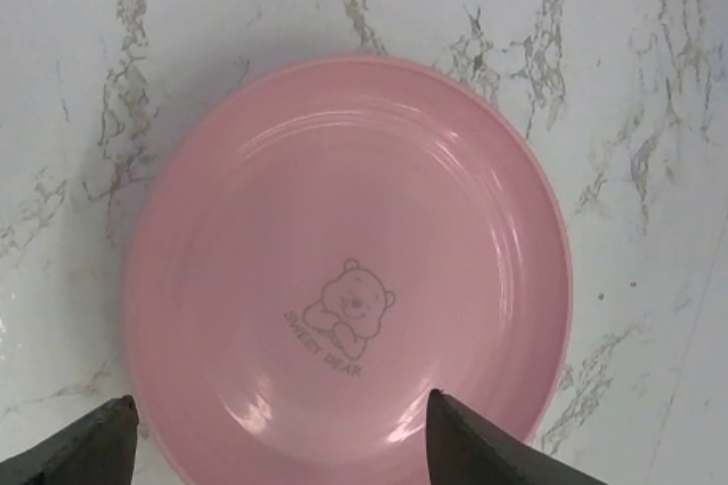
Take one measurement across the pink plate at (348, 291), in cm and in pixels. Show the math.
Physical size ≈ 19.6 cm
Edges: (170, 460), (518, 135)
Size in the image = √((518 - 170)² + (460 - 135)²) = 476 px
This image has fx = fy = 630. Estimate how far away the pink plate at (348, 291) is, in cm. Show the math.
Depth = focal length × physical size / size in the image = 630 × 19.6 / 476 = 25.9 cm
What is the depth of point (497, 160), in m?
0.27
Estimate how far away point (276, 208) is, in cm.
26.2
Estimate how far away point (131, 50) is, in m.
0.24
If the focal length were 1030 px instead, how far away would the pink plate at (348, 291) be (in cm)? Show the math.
Depth = focal length × physical size / size in the image = 1030 × 19.6 / 476 = 42.4 cm
